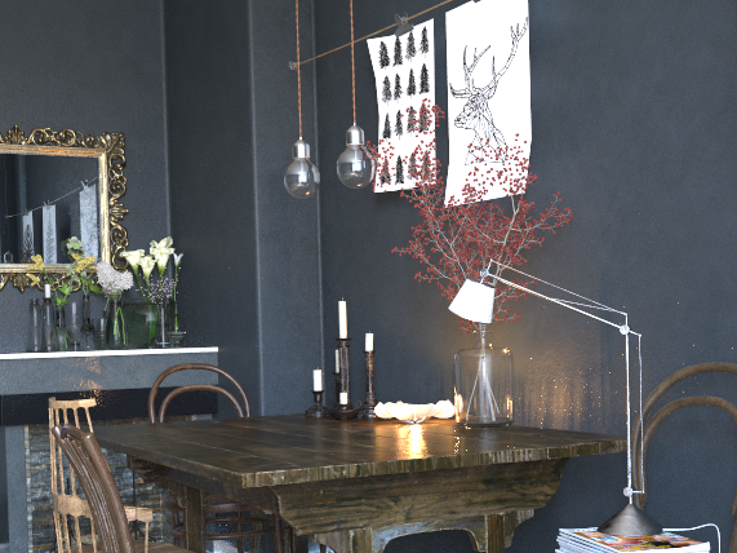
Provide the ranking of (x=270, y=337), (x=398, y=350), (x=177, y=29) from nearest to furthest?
1. (x=398, y=350)
2. (x=270, y=337)
3. (x=177, y=29)

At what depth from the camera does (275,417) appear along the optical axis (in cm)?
402

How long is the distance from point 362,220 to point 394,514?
2.01 metres

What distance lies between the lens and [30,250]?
17.8 ft

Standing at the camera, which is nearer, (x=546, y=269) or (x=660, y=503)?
(x=660, y=503)

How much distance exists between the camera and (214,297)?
5233 mm

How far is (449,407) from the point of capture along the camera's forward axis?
3.62 meters

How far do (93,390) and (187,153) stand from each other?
4.19 feet

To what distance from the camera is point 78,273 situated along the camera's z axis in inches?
214

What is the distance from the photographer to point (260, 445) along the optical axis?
9.94 feet

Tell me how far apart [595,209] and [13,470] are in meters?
2.81

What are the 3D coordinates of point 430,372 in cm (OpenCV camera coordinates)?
(22, 35, 414)

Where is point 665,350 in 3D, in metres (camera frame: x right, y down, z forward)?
(0.80, 0.20, 3.06)

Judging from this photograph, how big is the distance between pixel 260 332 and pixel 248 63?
44.1 inches

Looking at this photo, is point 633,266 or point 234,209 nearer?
point 633,266

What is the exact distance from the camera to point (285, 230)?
487 cm

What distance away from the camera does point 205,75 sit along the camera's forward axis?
209 inches

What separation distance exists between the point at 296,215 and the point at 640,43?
6.74ft

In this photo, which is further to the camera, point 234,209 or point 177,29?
point 177,29

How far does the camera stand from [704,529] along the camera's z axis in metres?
2.93

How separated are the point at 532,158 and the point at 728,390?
41.7 inches

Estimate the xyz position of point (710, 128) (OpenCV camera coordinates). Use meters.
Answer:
(0.86, -0.37, 2.93)

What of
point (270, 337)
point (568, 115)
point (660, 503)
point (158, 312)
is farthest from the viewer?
point (158, 312)
